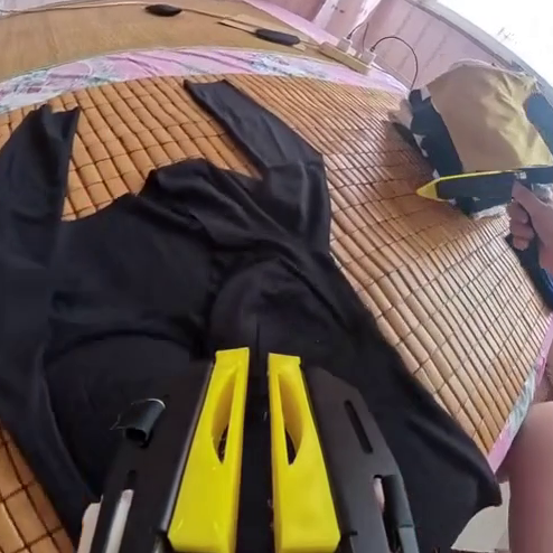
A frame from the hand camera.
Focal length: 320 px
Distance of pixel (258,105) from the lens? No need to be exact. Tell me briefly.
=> Looks like 0.73 m.
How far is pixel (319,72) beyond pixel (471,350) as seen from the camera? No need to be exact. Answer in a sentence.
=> It's 0.57 m deeper.
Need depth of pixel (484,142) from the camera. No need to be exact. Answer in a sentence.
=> I'd say 0.62 m.
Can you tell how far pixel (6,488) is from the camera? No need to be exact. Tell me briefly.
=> Somewhere near 0.18 m.
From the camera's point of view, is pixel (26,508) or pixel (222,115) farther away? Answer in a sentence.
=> The more distant is pixel (222,115).
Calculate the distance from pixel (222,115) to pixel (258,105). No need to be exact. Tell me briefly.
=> Estimated: 0.13 m.
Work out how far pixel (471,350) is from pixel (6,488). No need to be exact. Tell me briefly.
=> Around 0.71 m.
